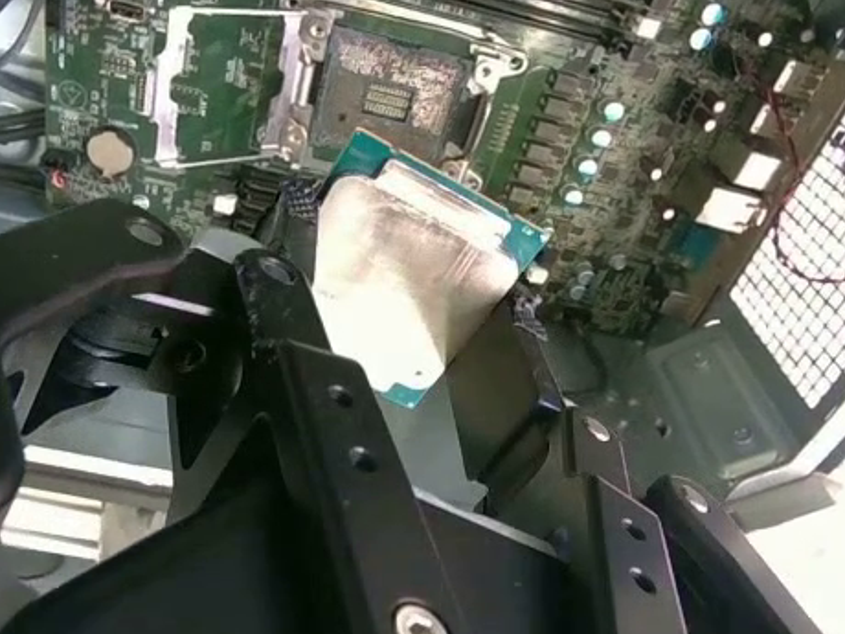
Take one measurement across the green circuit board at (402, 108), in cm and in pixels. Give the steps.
Actual size ≈ 29.8 cm
Edge pixels: (48, 108), (748, 108)
Size in pixels = 748 - 48 = 700 px
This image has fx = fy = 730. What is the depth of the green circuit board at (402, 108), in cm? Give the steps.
Depth = focal length · actual size / size in pixels = 730 · 29.8 / 700 = 31.1 cm
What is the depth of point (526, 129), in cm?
31.4
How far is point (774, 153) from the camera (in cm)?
29.1
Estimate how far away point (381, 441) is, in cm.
8.3
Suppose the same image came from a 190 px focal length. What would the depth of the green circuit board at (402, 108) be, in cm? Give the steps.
Depth = focal length · actual size / size in pixels = 190 · 29.8 / 700 = 8.1 cm
